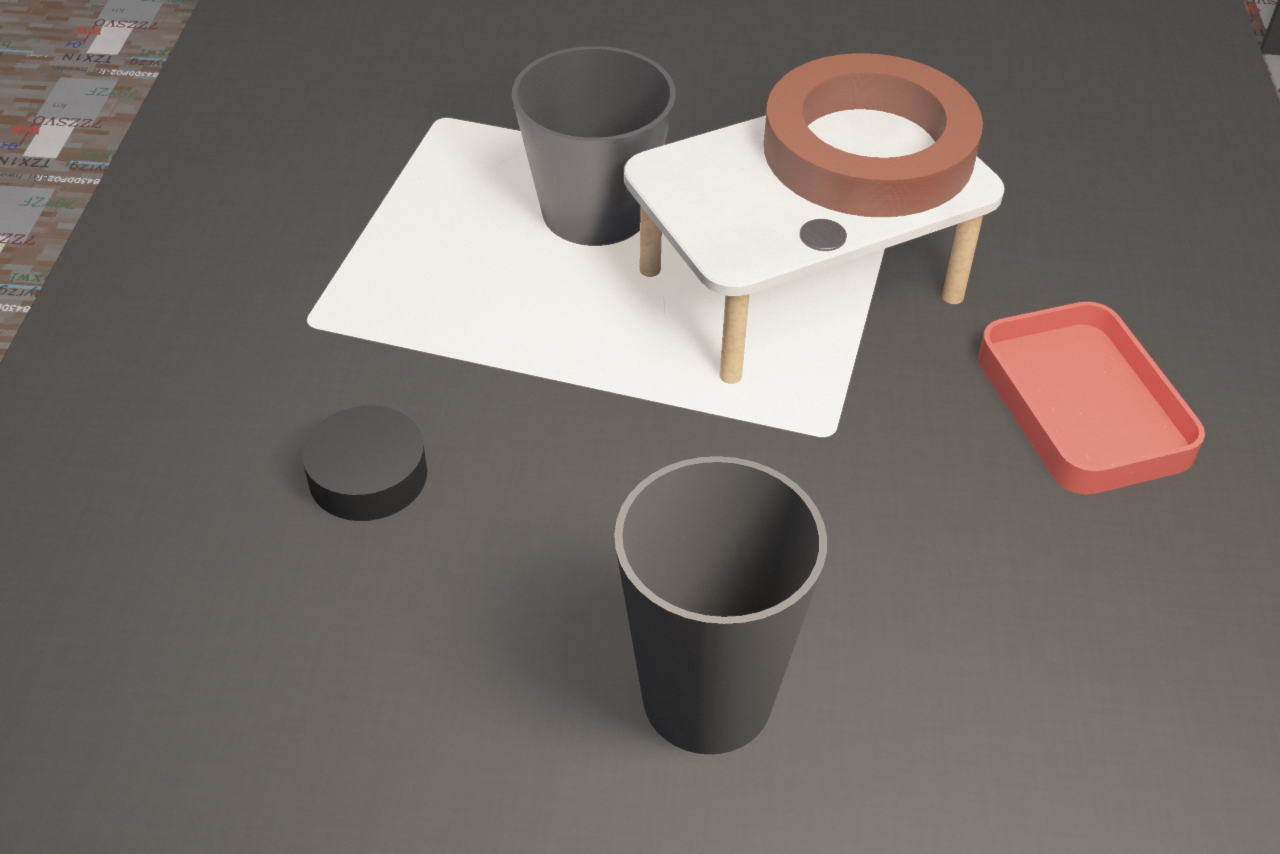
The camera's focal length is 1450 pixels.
Which is closest to the camera between the cup @ 590,109 and the point at 741,724?
=> the point at 741,724
Can you tell how far the tray @ 1089,397 is from the camera (inches)?
=> 29.9 inches
How far is the coin @ 823,234 from me, looking through this camera (inches)?
=> 28.8 inches
What's the camera's distance to the point at 763,74 (inches)?
=> 38.0 inches
Camera distance of the point at 669,594 (inches)?
=> 24.5 inches
